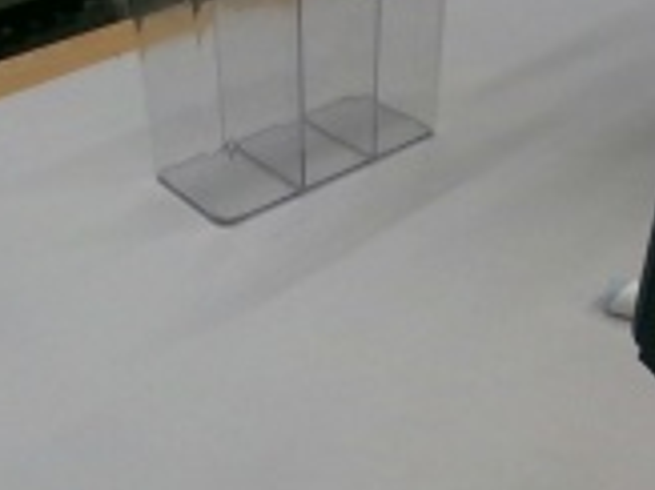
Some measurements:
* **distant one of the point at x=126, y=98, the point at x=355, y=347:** point at x=126, y=98
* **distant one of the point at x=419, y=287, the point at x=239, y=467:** point at x=419, y=287
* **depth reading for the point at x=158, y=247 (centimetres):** 35.8
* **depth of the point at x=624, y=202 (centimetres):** 38.0
